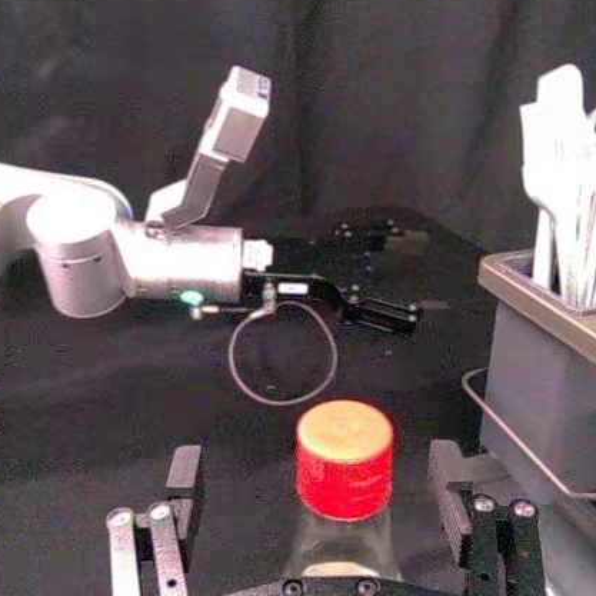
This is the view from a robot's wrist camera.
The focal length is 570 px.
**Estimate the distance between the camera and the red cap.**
15.9 centimeters.

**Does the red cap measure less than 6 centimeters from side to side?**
Yes.

